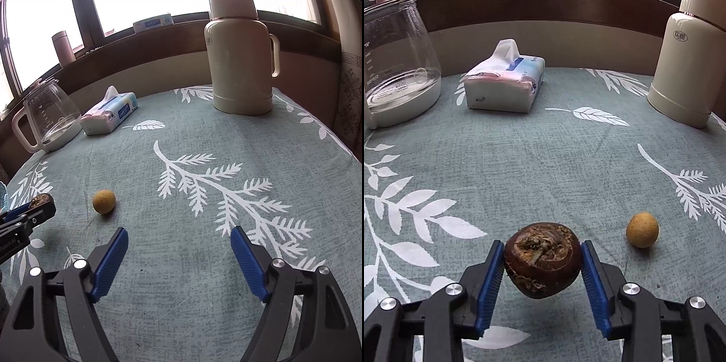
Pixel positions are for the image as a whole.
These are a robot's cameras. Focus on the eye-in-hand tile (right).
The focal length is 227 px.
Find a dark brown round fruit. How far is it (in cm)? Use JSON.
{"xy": [543, 260], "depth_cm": 10.2}
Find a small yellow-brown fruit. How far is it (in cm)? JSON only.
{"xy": [642, 230], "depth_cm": 14.9}
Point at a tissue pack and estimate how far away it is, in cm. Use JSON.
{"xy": [505, 83], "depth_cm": 26.3}
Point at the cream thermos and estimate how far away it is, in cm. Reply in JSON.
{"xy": [692, 60], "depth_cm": 24.3}
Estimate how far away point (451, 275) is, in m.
0.14
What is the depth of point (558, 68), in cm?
41.2
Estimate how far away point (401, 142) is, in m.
0.24
